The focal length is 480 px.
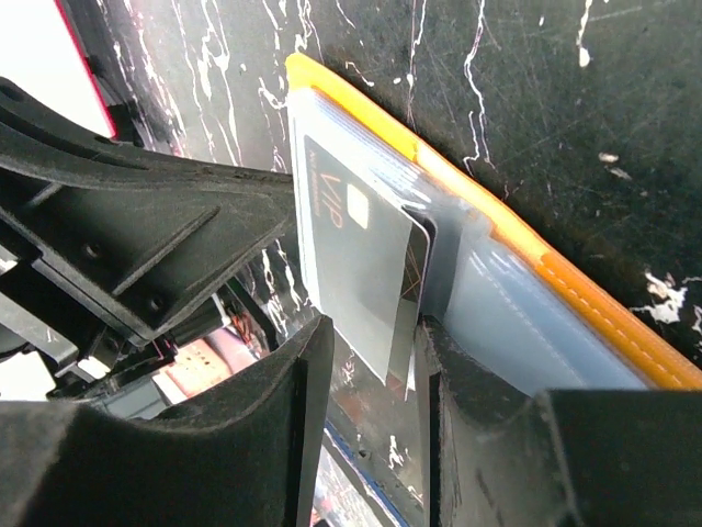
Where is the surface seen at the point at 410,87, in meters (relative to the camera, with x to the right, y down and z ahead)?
(0.015, -0.044, 0.118)

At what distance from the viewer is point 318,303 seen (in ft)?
0.648

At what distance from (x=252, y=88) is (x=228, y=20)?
0.086 ft

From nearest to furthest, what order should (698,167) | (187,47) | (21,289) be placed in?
(698,167) → (21,289) → (187,47)

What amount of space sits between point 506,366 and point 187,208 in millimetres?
126

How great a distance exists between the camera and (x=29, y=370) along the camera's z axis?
378mm

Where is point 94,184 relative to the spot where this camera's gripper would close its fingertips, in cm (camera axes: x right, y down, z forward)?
(-9.1, -4.5, 1.7)

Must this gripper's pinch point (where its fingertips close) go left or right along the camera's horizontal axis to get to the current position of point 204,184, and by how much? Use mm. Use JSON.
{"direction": "left", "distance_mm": 59}

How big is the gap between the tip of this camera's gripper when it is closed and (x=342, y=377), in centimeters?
14.1

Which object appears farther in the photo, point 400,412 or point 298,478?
point 400,412

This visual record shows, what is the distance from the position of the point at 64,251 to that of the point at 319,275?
3.40 inches

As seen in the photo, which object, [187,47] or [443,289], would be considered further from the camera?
[187,47]

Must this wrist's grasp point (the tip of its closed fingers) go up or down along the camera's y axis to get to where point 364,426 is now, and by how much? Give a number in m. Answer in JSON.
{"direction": "down", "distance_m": 0.081}

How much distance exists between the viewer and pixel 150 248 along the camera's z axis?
182 mm

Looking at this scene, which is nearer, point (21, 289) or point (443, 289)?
point (443, 289)

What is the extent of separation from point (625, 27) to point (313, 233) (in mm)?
120

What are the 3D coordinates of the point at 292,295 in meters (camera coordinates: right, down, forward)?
(-0.035, 0.020, 0.293)

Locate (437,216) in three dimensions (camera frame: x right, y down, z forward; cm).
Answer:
(2.1, -1.1, 11.4)

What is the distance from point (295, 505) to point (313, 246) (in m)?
0.097

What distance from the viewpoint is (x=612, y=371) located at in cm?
8.9

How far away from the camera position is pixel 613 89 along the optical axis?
0.075 metres

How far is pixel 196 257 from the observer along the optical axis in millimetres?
189

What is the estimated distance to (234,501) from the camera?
6.3 cm

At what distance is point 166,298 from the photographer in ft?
0.630

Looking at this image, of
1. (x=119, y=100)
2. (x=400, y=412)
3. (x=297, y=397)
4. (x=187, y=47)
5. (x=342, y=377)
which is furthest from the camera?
(x=119, y=100)

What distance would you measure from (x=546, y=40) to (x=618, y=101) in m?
0.017

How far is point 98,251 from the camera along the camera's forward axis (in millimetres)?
177
